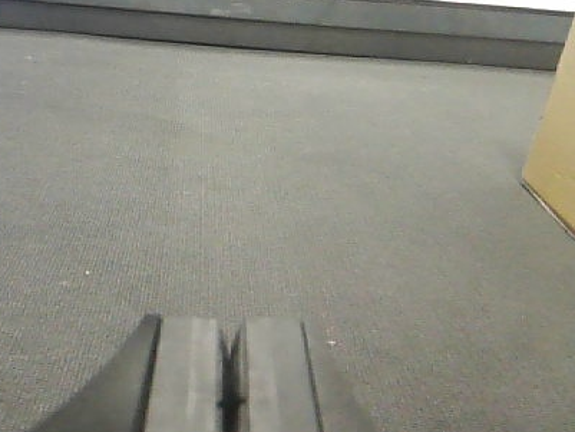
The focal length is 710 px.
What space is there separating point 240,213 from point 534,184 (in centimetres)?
25.7

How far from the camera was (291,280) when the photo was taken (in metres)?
0.42

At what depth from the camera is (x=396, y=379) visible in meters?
0.35

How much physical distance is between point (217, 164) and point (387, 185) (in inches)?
5.49

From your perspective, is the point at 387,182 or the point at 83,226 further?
the point at 387,182

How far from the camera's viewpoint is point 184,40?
3.270ft

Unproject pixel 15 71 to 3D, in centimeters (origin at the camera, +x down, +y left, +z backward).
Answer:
(-16.1, 30.1, -76.3)

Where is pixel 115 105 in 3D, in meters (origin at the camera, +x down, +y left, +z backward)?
(-0.110, 0.171, -0.694)

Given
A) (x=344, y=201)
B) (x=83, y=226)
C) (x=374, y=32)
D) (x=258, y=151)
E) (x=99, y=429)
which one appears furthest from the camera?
(x=374, y=32)

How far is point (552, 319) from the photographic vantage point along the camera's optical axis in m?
0.42

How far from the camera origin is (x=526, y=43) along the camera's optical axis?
1.10 metres

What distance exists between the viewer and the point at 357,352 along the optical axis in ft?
1.19

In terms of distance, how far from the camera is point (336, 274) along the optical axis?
0.44 m

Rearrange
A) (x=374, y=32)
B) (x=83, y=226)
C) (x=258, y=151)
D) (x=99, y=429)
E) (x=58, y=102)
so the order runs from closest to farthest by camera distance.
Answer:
(x=99, y=429) < (x=83, y=226) < (x=258, y=151) < (x=58, y=102) < (x=374, y=32)

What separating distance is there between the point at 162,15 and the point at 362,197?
545mm

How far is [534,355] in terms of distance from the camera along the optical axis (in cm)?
38.6

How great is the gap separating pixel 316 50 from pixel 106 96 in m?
0.41

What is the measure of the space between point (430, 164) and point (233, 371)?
0.57 m

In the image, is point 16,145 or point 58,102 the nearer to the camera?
point 16,145

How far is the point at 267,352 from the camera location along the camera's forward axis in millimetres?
102

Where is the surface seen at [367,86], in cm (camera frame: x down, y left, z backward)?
(-15.8, -9.7, -88.3)

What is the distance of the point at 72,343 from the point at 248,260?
0.444ft
